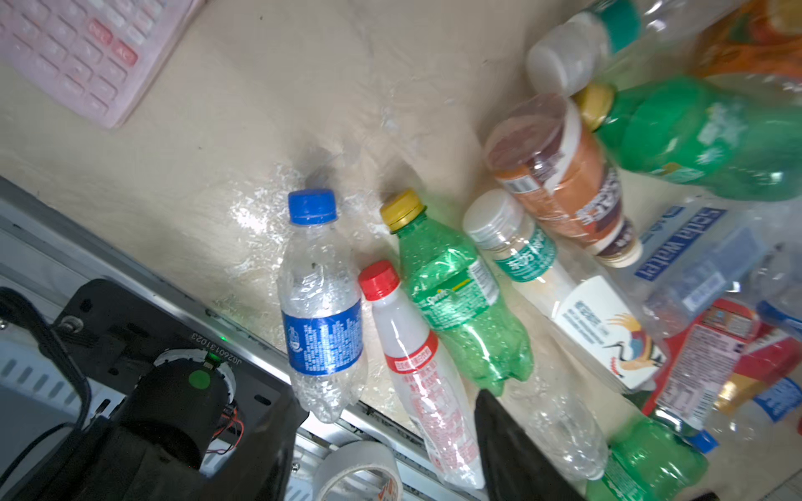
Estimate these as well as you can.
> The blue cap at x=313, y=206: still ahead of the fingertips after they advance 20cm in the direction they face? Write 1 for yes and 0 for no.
0
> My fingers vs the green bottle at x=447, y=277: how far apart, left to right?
right: 4.4cm
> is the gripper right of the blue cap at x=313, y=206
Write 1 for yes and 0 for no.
1
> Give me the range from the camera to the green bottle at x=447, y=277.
approximately 19.3cm
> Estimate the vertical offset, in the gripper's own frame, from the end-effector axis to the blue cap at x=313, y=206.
up: 2.9cm
